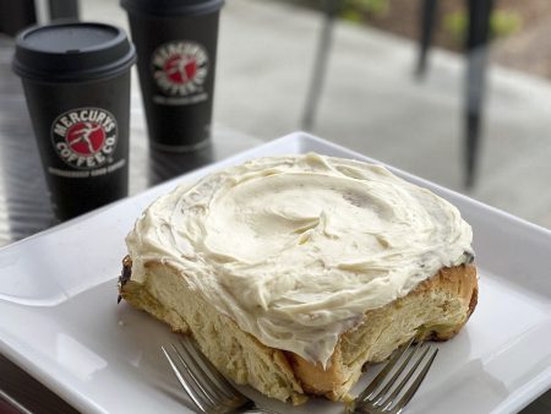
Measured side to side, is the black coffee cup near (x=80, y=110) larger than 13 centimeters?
no
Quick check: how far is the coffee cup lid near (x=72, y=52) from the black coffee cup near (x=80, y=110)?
4.3 centimeters
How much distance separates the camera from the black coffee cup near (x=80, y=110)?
99.5 centimeters
